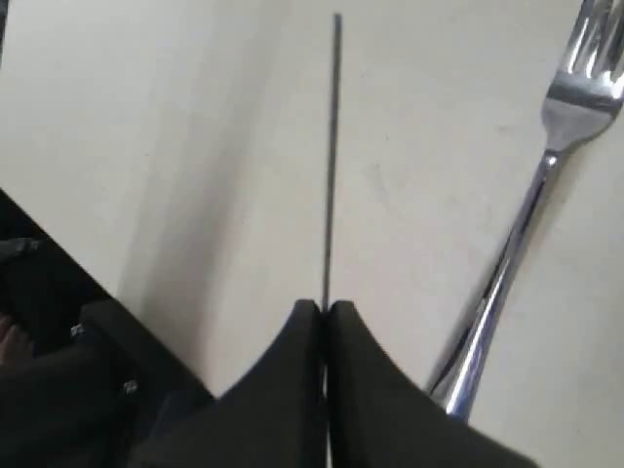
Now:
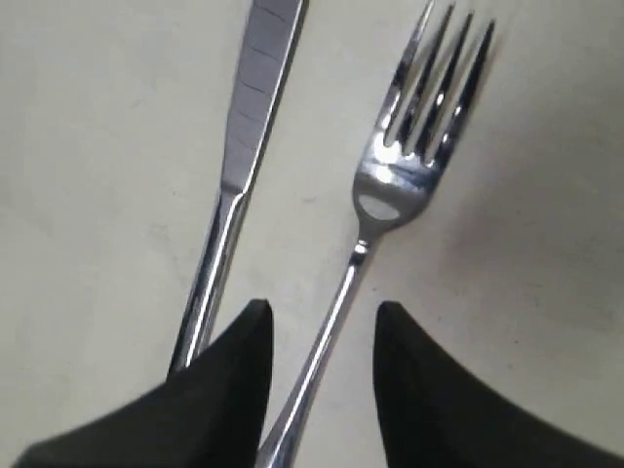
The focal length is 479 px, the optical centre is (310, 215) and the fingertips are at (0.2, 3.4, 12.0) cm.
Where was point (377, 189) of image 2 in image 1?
[566, 110]
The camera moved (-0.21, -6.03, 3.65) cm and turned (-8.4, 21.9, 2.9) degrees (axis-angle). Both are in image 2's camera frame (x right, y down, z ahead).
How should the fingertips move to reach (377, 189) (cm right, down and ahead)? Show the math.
In image 1: (566, 110)
Lens distortion: small
Without the rotation = (566, 110) rotated by (8.4, -21.9, -2.9) degrees = (361, 42)
Shift in y = 42 − 189 = -147 px
Pixels from centre = 42 − 215 = -173 px
Depth = (focal length × move down − pixels from centre × move ahead) / shift = (479 × (-6.03) − (-173) × 3.65) / (-147) = (-2888.37 − (-631.45)) / (-147) = -2256.92 / (-147) = 15.4 cm
Right of the camera = (x − centre x) × depth / focal length = (377 − 310) × 15.4 / 479 = 2.2 cm
Down from the camera = (y − centre y) × depth / focal length = (189 − 215) × 15.4 / 479 = -0.8 cm
Offset = (right, down, depth) − fingertips = (2.2, -0.8, 15.4) − (0.2, 3.4, 12.0) = (2.0, -4.2, 3.4) cm
Between the fingers? no
